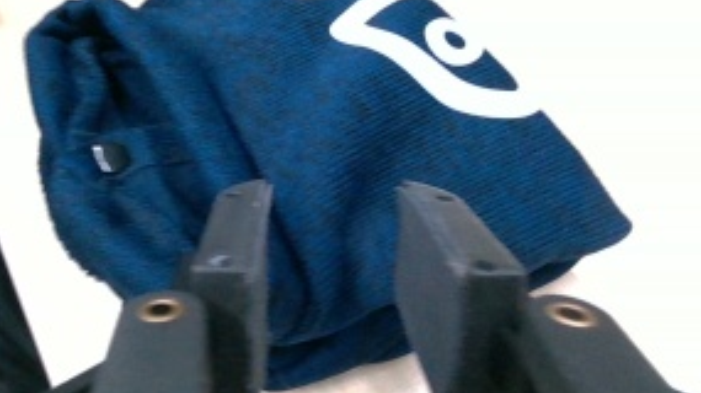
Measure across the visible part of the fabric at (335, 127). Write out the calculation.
True size: about 14.8 cm
Edge pixels: (75, 257), (487, 52)
Size in pixels = sqrt((487 - 75)^2 + (257 - 52)^2) = 460 px
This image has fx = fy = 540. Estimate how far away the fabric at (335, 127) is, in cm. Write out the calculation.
Distance = focal length * true size / size in pixels = 540 * 14.8 / 460 = 17.4 cm
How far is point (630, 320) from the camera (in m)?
0.178
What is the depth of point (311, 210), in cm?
14.9
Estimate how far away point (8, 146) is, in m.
0.259
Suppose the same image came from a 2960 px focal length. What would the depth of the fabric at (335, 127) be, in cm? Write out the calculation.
Distance = focal length * true size / size in pixels = 2960 * 14.8 / 460 = 95.2 cm
